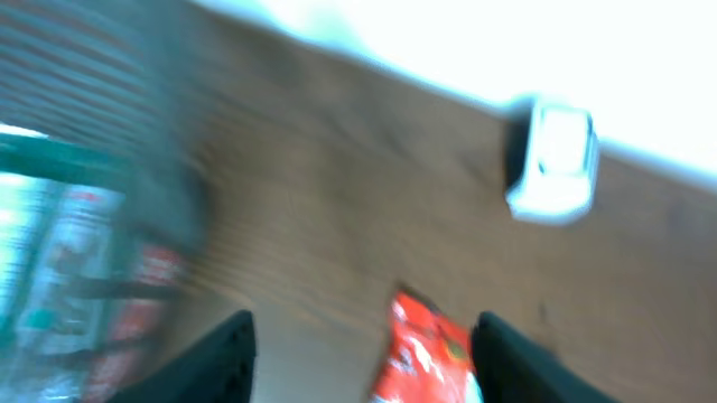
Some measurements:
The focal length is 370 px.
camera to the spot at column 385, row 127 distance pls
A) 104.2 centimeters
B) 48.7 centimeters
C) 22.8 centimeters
B
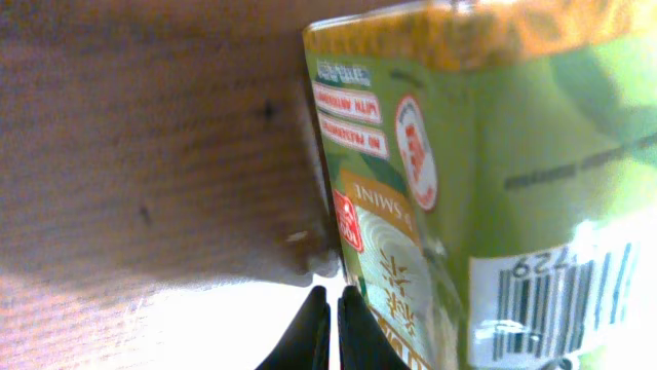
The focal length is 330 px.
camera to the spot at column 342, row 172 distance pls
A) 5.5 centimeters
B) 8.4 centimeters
B
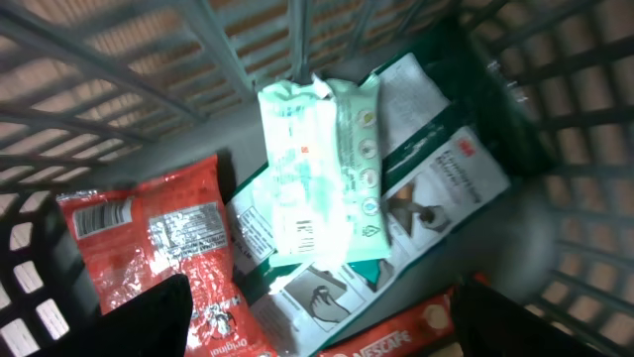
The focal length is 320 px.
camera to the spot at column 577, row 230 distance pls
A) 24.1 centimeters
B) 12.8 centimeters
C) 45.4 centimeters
A
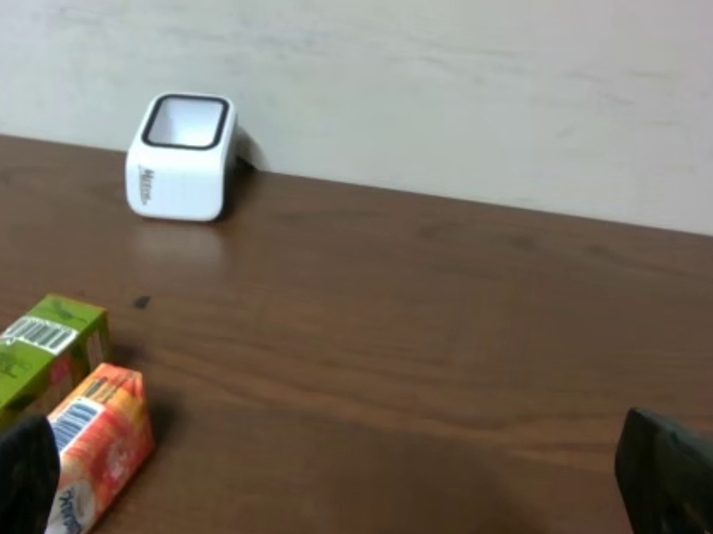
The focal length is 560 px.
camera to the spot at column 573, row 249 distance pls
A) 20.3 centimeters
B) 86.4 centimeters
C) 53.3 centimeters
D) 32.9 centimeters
C
